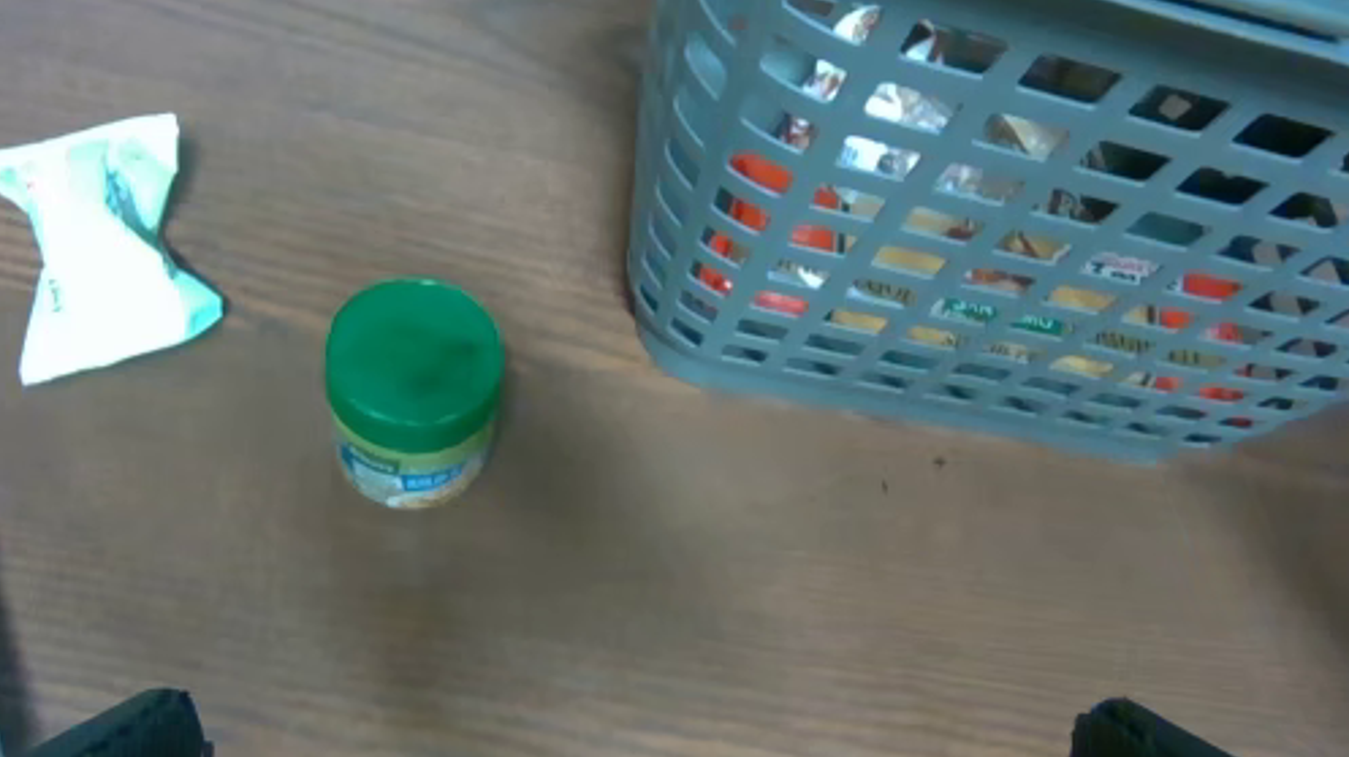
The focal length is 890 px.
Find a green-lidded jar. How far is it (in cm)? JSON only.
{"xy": [413, 340], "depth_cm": 33.1}
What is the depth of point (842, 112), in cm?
26.4
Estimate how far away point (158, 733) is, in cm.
8.8
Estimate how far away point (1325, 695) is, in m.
0.457
